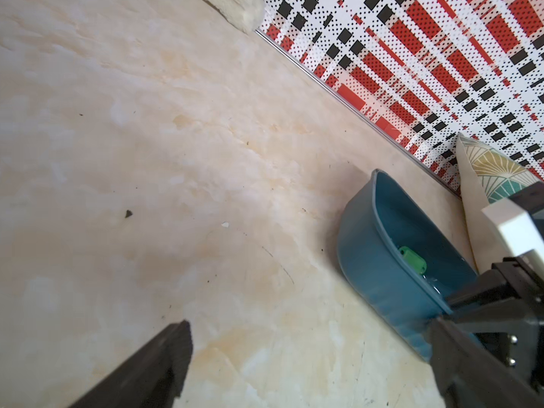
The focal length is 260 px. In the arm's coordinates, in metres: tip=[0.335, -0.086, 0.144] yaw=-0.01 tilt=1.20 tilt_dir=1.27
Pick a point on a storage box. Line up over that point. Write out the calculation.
Storage box: pixel (356, 245)
Spot straight below the gripper: (197, 364)
Gap right in the image ≈ 0.109 m
Gap up in the image ≈ 0.091 m
Image right, in the arm's axes = (cos(yaw), sin(yaw)) = (cos(-0.01), sin(-0.01)) = (1.000, -0.010)
Image up, in the arm's axes = (-sin(yaw), cos(yaw)) = (0.010, 1.000)
Move = gap right × image right + gap up × image up = 0.109 × (1.000, -0.010) + 0.091 × (0.010, 1.000) = (0.110, 0.090) m
Goal = tip + move = (0.335, -0.086) + (0.110, 0.090) = (0.445, 0.004) m
Length of the move = √(0.110² + 0.090²) = 0.142 m
Lined up before moving (within 0.02 m)? 0.142 ≥ 0.02, so no
